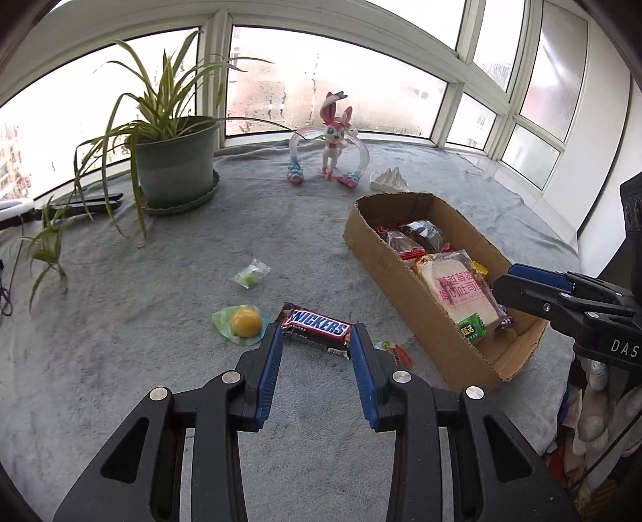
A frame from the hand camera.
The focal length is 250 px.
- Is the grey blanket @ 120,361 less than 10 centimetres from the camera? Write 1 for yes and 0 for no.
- 0
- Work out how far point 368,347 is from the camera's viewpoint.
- 9.7 centimetres
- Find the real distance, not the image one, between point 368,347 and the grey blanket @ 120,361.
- 22.3 centimetres
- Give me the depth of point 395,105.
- 68.2 centimetres
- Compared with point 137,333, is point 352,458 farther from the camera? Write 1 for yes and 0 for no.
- 0
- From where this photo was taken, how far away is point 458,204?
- 50.0 centimetres
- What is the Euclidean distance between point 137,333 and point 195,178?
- 23.0 centimetres
